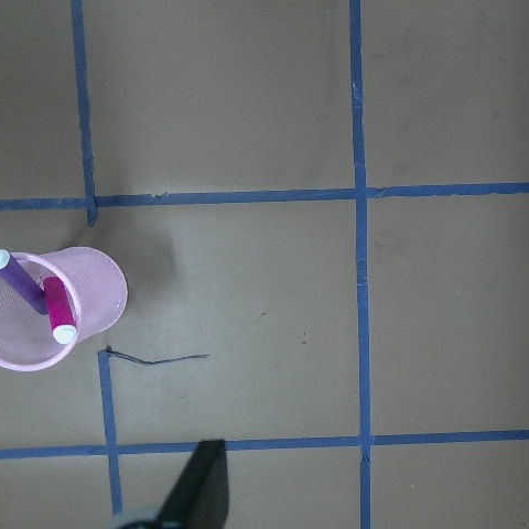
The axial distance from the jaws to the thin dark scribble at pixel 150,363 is 32 centimeters.
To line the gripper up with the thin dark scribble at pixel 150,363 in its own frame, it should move 19 centimeters left and 7 centimeters down.
